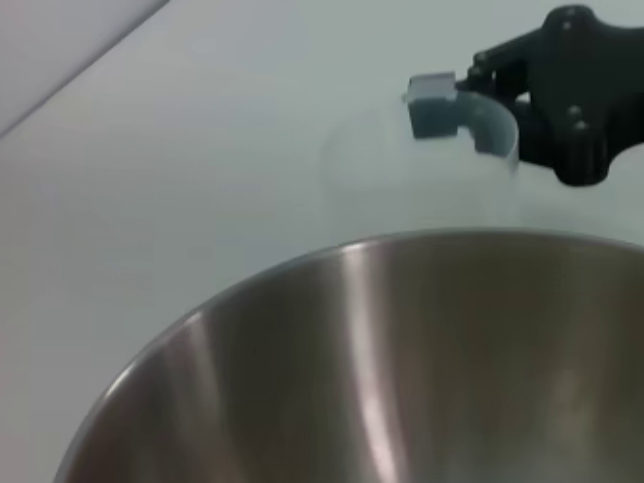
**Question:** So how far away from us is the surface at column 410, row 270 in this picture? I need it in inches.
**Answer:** 14.3 inches

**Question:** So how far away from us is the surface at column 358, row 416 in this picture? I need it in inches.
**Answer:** 14.5 inches

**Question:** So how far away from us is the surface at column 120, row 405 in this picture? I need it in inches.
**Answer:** 12.1 inches

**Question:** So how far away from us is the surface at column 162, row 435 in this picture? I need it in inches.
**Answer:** 12.6 inches

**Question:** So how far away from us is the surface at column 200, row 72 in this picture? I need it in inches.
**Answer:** 25.2 inches

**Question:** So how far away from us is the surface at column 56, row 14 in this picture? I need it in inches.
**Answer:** 24.3 inches

